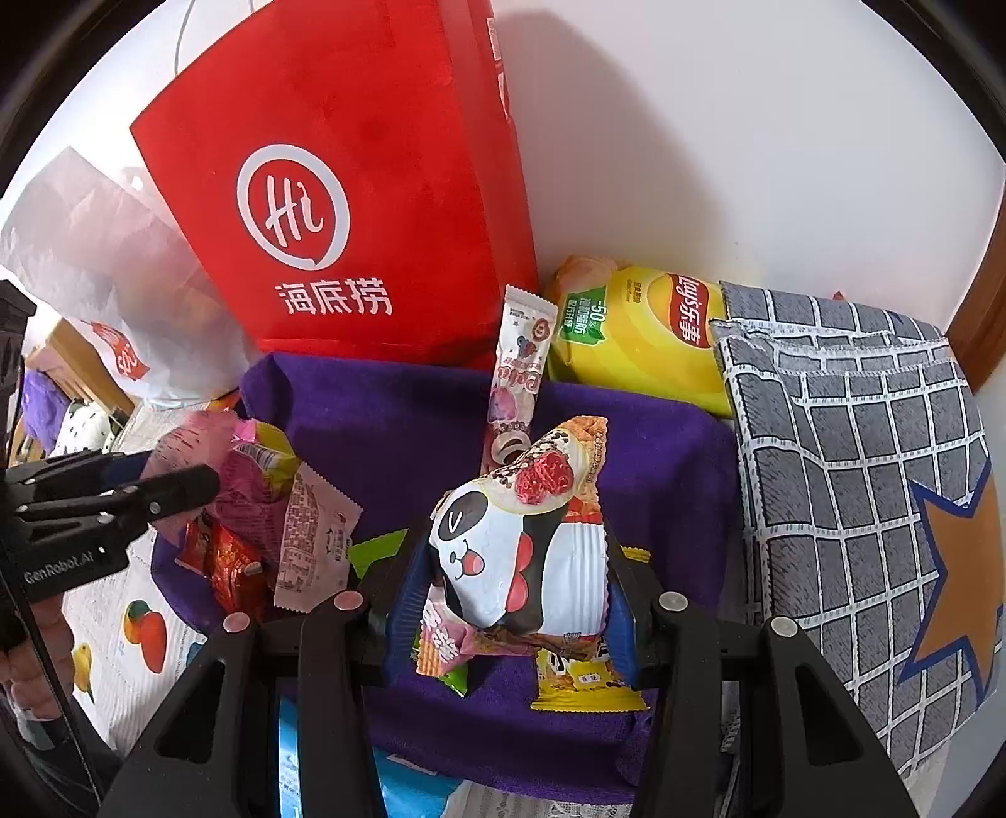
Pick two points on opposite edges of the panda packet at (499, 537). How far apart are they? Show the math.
Physical span ~ 4.5 cm
Edges: (429, 538), (605, 537)
Apparent span = sqrt((605 - 429)**2 + (538 - 537)**2) = 176 px
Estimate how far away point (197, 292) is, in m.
0.24
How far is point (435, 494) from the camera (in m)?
0.22
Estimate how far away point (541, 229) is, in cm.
26.7
